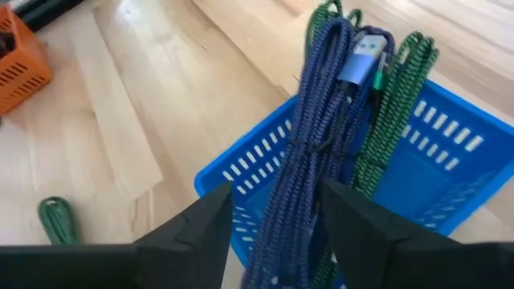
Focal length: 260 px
the orange basket at (x=26, y=72) lateral side: left
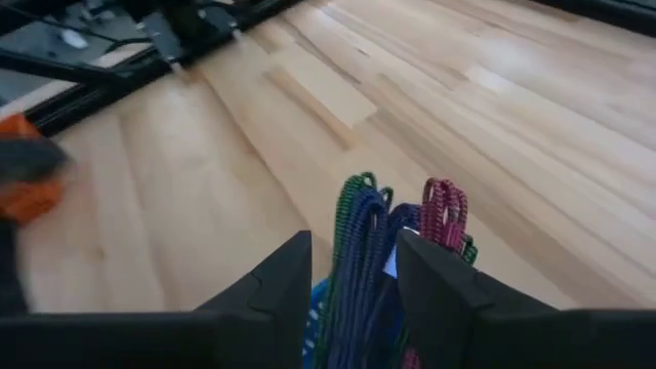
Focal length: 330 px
the orange basket at (x=31, y=199) lateral side: left
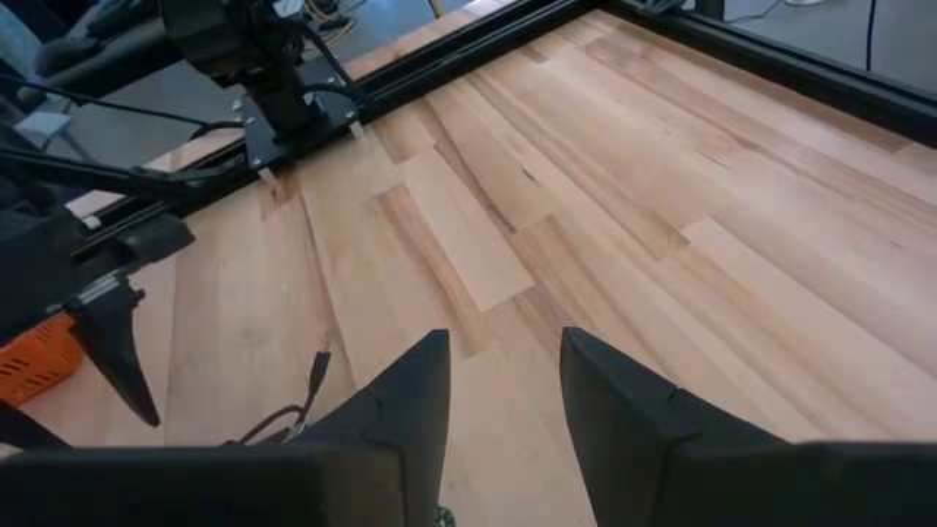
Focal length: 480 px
the orange basket at (x=40, y=357) lateral side: left
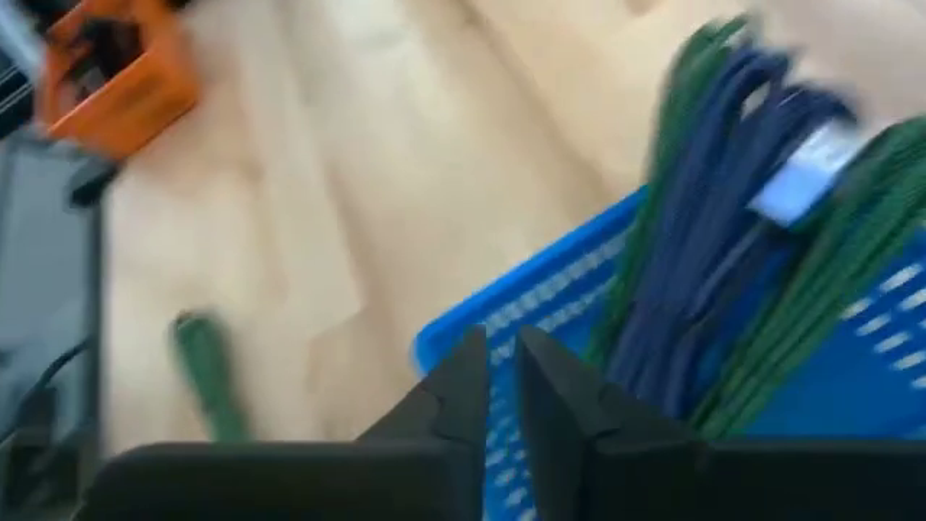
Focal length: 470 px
the blue slotted basket at (x=854, y=395) lateral side: right
